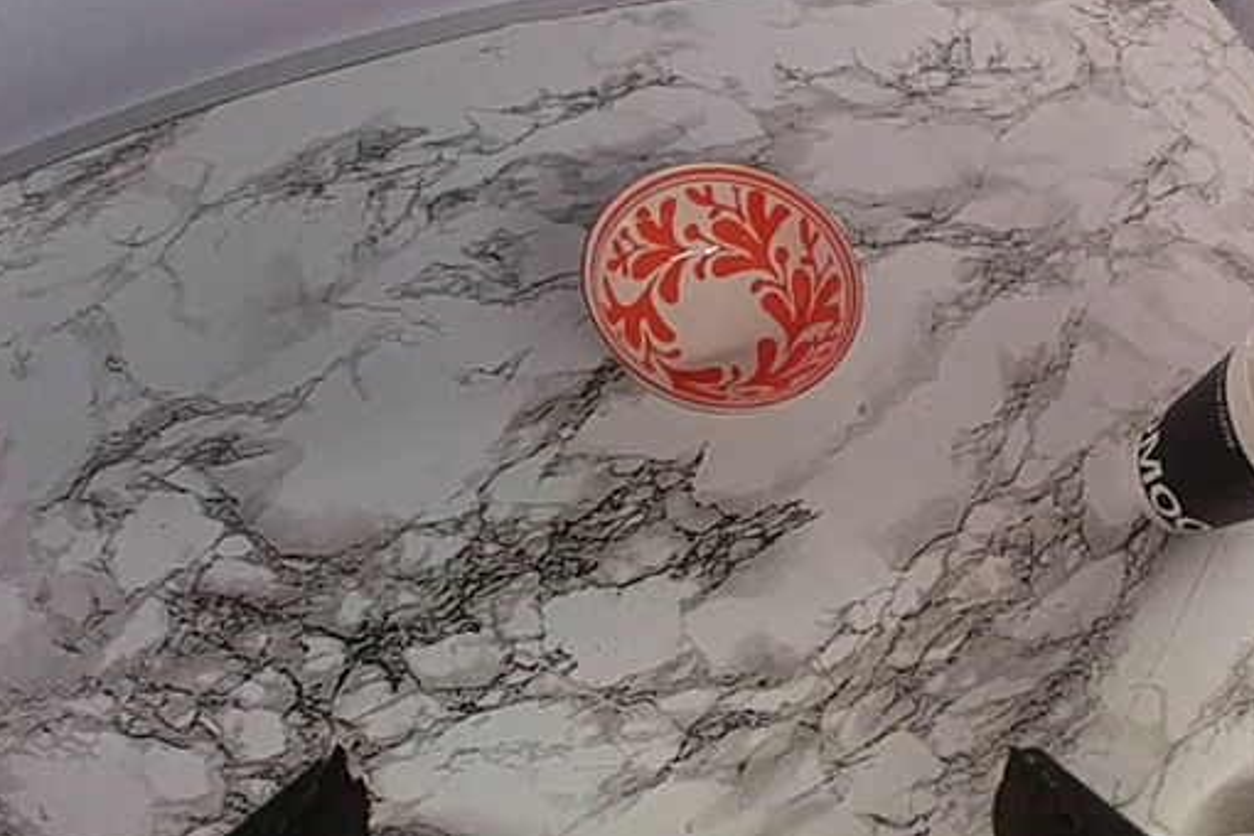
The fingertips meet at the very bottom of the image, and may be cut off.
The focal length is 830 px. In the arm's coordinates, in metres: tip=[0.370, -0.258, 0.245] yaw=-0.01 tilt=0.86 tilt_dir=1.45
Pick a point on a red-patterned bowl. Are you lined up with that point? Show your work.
Red-patterned bowl: pixel (719, 276)
Going straight down, the gripper lands at: (605, 755)
Gap right in the picture ≈ 0.048 m
Gap up in the picture ≈ 0.209 m
Picture right, in the arm's axes = (cos(yaw), sin(yaw)) = (cos(-0.01), sin(-0.01)) = (1.000, -0.010)
Picture up, in the arm's axes = (-sin(yaw), cos(yaw)) = (0.010, 1.000)
Move = gap right × picture right + gap up × picture up = 0.048 × (1.000, -0.010) + 0.209 × (0.010, 1.000) = (0.050, 0.209) m
Goal = tip + move = (0.370, -0.258) + (0.050, 0.209) = (0.420, -0.049) m
Distance to move = √(0.050² + 0.209²) = 0.215 m
Lined up (within 0.02 m)? 0.215 ≥ 0.02, so no
